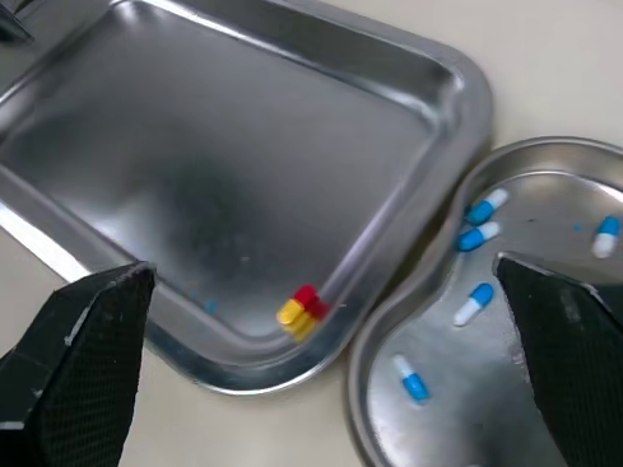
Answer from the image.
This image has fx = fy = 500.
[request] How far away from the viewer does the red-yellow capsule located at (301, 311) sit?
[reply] 221 mm.
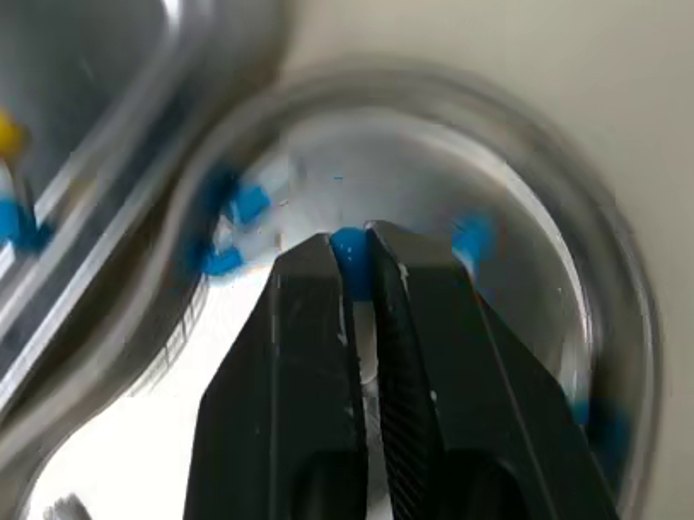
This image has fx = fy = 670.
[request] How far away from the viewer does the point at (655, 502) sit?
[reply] 146 mm.
